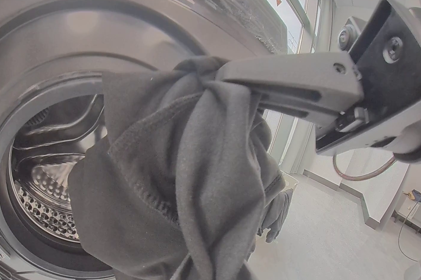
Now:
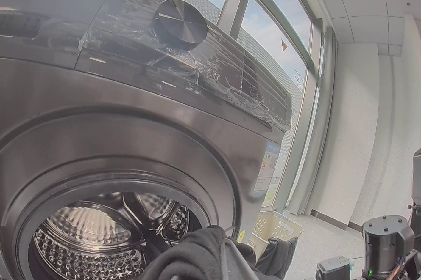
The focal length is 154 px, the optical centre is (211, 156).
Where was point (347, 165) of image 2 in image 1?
hidden
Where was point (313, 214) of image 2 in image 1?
[305, 174]
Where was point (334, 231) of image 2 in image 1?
[326, 192]
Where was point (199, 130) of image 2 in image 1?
[189, 29]
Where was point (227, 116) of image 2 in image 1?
[219, 22]
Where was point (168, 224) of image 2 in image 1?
hidden
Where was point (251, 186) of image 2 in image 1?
hidden
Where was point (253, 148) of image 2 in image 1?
hidden
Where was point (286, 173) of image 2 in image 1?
[280, 132]
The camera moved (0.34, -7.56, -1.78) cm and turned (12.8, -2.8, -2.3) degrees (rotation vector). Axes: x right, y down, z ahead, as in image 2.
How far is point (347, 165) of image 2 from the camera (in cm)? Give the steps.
Same point in image 1: hidden, so can't triangulate
Depth: about 164.6 cm
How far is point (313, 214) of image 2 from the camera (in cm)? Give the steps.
Same point in image 1: (305, 174)
Lens distortion: too large to triangulate
Depth: about 193.2 cm
